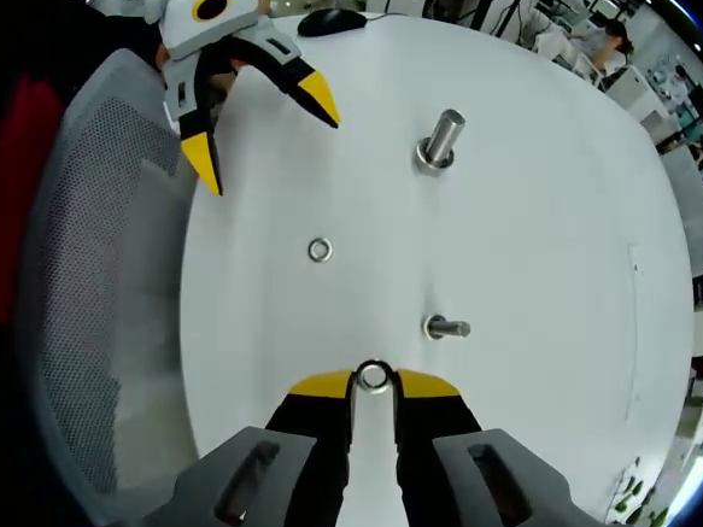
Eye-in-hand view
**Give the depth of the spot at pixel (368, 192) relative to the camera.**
21.3 centimeters

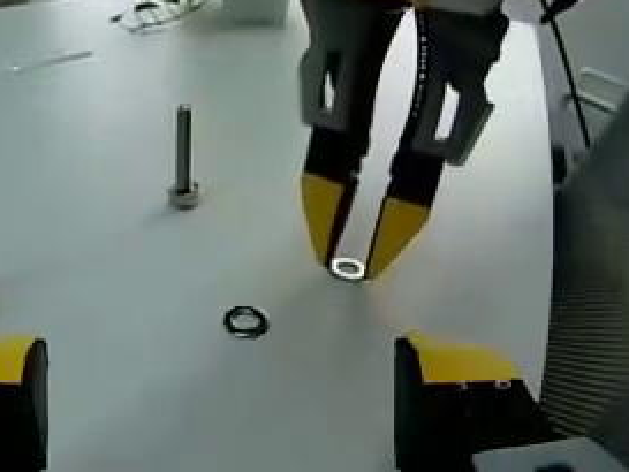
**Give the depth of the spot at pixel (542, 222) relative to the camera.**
32.3 centimeters

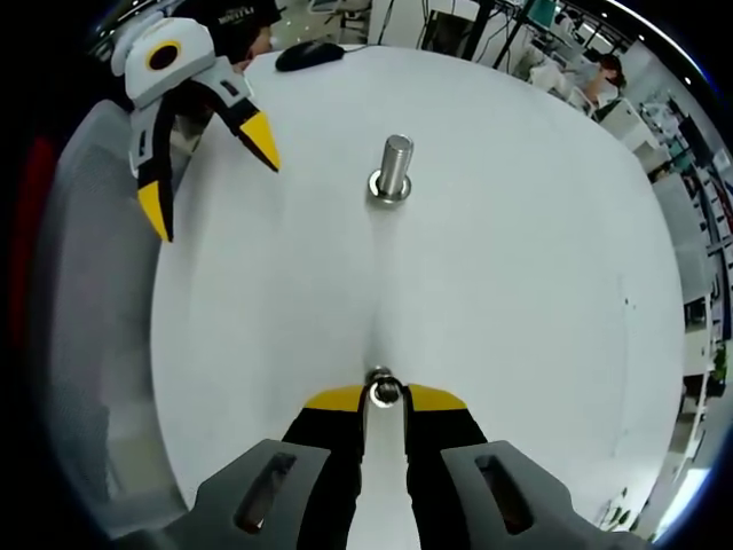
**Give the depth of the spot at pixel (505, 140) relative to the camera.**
24.3 centimeters

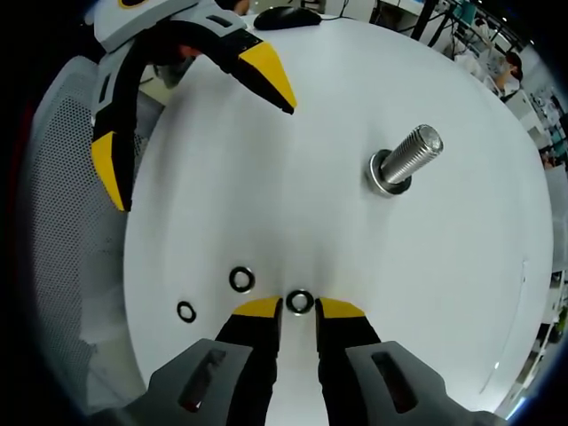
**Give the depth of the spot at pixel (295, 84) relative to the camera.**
15.3 centimeters

